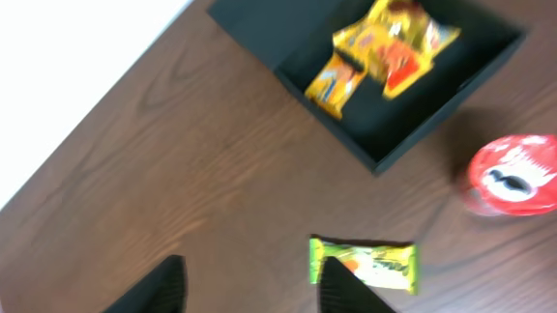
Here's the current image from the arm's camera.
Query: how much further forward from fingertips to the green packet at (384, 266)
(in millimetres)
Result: 208 millimetres
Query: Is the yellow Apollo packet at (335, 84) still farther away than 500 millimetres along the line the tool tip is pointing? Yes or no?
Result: No
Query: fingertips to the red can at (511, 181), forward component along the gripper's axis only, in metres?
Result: 0.169 metres
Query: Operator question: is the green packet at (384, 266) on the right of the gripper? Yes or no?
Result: Yes
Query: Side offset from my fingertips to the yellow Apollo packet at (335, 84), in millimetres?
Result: Right: 115 millimetres
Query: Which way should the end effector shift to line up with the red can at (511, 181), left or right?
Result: Right
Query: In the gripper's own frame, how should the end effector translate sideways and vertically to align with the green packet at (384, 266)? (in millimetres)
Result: Right: 160 millimetres, down: 204 millimetres
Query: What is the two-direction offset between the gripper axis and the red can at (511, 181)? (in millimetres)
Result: Right: 232 millimetres, down: 65 millimetres
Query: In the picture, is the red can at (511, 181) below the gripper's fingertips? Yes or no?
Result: No
